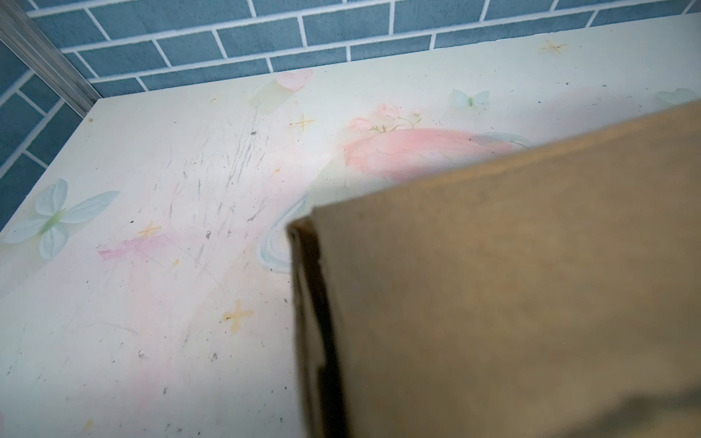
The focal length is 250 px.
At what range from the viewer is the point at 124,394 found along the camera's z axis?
177 mm

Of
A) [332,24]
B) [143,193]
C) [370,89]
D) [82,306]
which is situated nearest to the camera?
[82,306]

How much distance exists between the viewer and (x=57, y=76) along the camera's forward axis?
373mm

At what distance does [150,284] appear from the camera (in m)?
0.219

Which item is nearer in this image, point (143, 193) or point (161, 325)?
point (161, 325)

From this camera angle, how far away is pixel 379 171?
0.249 meters

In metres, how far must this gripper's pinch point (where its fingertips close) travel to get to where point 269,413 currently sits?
0.098

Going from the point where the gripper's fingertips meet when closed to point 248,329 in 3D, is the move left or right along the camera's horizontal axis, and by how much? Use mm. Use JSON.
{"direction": "left", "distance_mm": 70}

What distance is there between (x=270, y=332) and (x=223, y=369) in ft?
0.128

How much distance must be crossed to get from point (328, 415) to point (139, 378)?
0.620 feet

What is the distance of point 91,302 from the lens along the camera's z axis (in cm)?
21.8

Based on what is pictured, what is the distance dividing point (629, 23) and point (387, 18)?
1.014ft

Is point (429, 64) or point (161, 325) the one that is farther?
point (429, 64)

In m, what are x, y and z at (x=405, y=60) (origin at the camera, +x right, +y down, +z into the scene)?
(0.089, -0.233, 0.341)

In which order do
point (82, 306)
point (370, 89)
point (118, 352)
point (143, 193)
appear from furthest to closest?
point (370, 89) → point (143, 193) → point (82, 306) → point (118, 352)

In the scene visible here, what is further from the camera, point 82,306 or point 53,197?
point 53,197

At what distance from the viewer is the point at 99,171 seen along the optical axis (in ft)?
1.004

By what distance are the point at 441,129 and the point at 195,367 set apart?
1.006 ft

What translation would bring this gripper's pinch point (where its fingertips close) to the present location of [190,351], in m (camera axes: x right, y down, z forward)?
(-0.113, 0.028, 0.092)

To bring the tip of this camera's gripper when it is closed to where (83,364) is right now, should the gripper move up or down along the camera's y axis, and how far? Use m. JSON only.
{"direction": "down", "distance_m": 0.040}

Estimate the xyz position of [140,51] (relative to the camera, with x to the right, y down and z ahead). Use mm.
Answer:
(-306, -268, 375)

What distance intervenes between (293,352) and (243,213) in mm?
136

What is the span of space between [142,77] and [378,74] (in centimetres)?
38.7

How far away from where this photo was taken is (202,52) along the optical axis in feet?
1.240

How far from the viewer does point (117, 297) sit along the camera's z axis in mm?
217

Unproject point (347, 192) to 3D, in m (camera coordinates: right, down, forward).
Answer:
(0.006, -0.042, 0.241)

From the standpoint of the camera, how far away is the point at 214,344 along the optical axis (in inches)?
7.33
